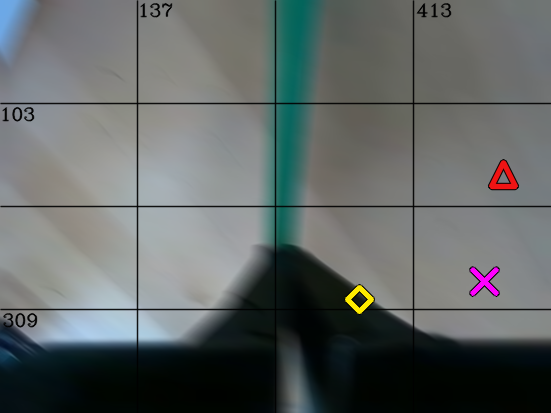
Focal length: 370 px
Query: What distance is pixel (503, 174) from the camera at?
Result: 10.5 centimeters.
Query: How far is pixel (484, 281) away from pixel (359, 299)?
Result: 7.5 centimeters.
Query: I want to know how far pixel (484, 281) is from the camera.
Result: 12.8 centimeters.
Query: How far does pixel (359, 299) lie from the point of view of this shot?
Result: 7.4 centimeters.
